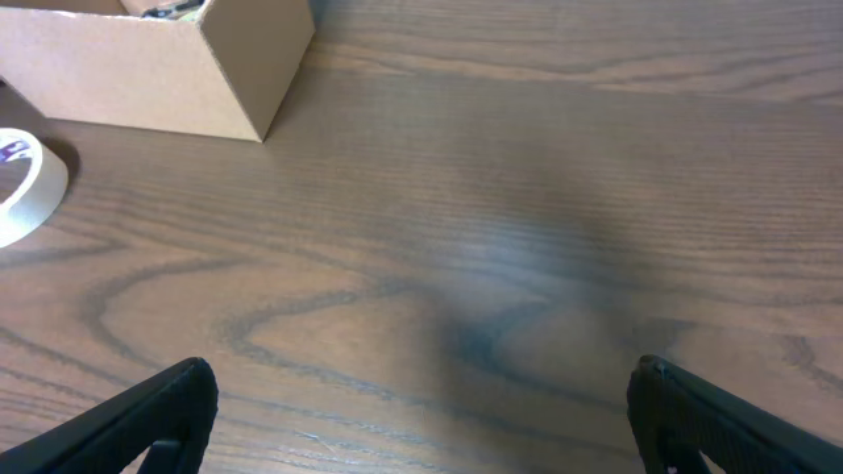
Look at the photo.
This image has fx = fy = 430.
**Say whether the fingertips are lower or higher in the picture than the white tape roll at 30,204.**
The fingertips are lower in the picture.

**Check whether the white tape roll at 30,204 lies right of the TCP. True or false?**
False.

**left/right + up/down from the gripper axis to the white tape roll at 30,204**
Shift 10.3 inches to the left and 1.1 inches down.

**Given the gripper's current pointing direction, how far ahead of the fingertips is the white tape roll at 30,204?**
7.6 inches in the pointing direction.

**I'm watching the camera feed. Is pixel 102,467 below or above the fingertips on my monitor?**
In the camera image, pixel 102,467 is below the fingertips.

